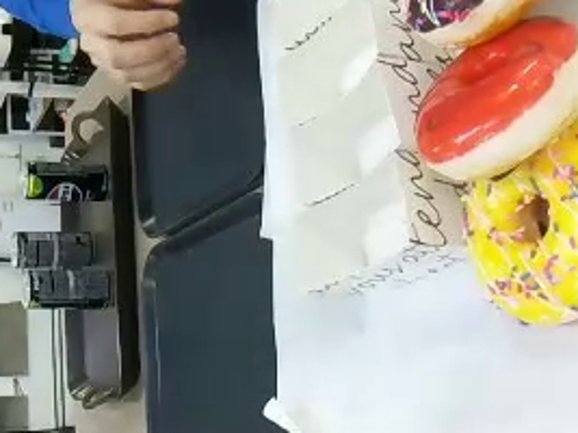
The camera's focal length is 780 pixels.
> What's the depth of the spot at (53, 401) in this frame?
4.519 m.
> the spot at (377, 271) or the spot at (126, 185) nearer to camera
The spot at (377, 271).
> The spot at (336, 295) or the spot at (485, 46): which one is farther away from the camera?
The spot at (336, 295).
> How far does the spot at (126, 185) sit from the spot at (377, 271)?
0.615 m.
> distance from the spot at (336, 295) to the spot at (53, 401)?
4.416 m.
> How much is the distance from the spot at (312, 63) to the spot at (485, 46)?
0.171 m.
